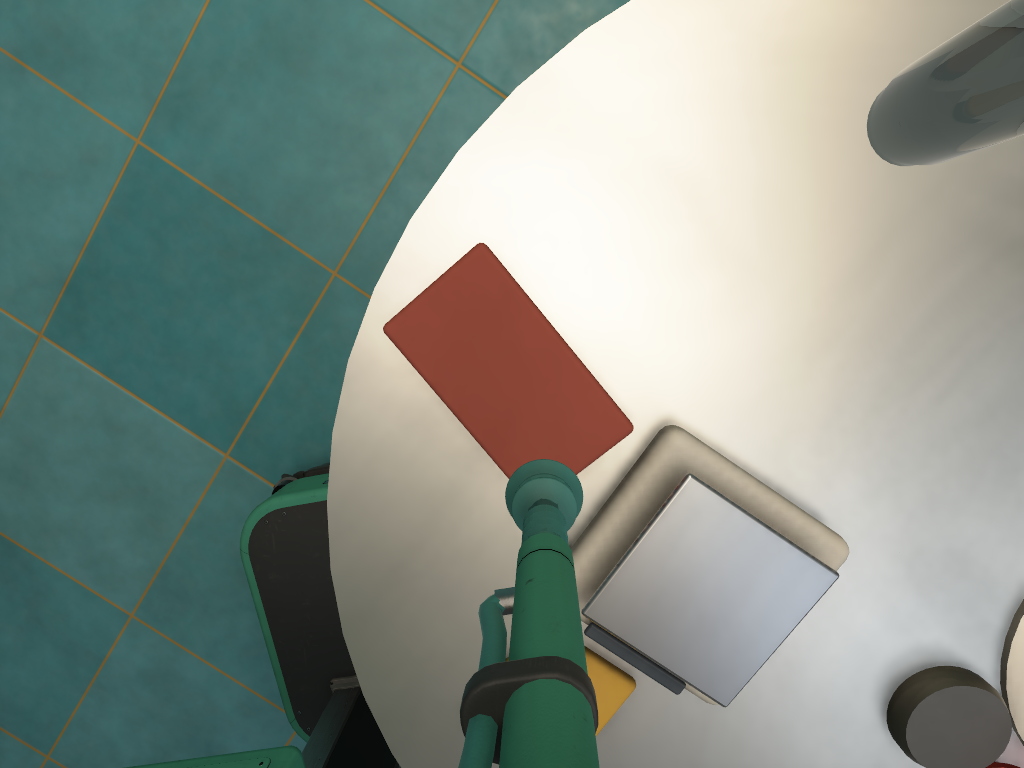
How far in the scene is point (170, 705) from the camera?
4.466 feet

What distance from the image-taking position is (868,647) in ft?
1.429

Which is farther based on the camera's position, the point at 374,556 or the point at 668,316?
the point at 374,556

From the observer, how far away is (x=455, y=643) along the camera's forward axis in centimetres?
45.5

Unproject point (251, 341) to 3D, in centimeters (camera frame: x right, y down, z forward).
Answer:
(-58.5, -9.5, 120.0)

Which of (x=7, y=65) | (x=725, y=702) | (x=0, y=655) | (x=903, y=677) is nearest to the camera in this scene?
(x=725, y=702)

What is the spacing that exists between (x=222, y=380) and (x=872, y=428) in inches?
48.74

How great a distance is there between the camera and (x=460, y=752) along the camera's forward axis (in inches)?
18.57

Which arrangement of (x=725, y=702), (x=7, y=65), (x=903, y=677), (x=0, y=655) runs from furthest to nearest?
(x=0, y=655) > (x=7, y=65) > (x=903, y=677) > (x=725, y=702)

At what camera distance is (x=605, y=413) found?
39.5 centimetres

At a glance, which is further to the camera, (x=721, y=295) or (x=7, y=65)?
(x=7, y=65)

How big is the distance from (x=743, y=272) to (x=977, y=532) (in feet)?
0.905

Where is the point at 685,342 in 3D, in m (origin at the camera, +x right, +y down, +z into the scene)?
(0.132, -0.031, 0.405)

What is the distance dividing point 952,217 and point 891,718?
0.397m

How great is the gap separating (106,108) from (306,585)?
108.4 cm

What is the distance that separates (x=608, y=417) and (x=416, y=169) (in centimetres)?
91.1

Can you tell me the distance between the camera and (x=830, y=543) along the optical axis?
1.293 feet

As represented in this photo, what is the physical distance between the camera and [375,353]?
0.420m

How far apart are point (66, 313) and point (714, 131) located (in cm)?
142.4

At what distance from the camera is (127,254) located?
1.185 m

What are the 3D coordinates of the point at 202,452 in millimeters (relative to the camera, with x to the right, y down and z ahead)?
(-723, 160, 1248)

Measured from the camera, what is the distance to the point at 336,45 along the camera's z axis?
109.3 cm

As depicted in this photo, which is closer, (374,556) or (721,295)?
(721,295)
